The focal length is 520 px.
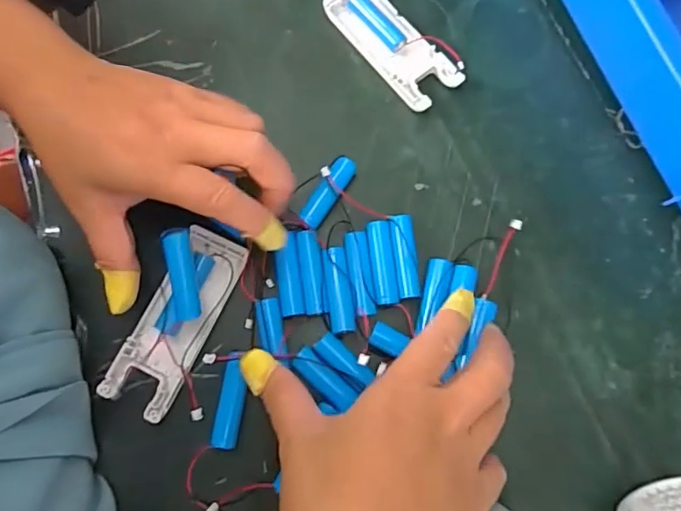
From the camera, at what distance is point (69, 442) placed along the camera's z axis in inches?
10.42

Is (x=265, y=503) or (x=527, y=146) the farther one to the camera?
(x=527, y=146)

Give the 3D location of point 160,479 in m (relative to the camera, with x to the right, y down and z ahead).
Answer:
(-0.098, 0.118, 0.297)

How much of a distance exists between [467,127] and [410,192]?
0.060 meters

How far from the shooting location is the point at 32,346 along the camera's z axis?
25.8cm

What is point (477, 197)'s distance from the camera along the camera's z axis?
33.8 centimetres

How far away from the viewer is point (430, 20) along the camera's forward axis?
352 millimetres

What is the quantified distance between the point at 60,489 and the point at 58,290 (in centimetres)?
10.5

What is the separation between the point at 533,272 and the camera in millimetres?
330

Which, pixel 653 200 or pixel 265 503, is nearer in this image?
pixel 265 503

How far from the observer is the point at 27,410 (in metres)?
0.245

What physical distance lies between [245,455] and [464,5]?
0.325 meters

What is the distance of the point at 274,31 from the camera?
13.85 inches

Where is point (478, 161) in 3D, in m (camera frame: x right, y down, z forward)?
(0.090, -0.064, 0.343)

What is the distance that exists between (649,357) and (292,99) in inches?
10.67

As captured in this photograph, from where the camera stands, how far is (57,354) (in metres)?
0.272

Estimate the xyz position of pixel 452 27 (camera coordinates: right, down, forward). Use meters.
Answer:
(0.078, -0.162, 0.354)

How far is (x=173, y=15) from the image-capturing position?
1.161ft

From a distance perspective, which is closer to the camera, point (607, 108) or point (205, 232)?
point (205, 232)

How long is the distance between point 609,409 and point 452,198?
15.1cm

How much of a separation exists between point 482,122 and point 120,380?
0.275m
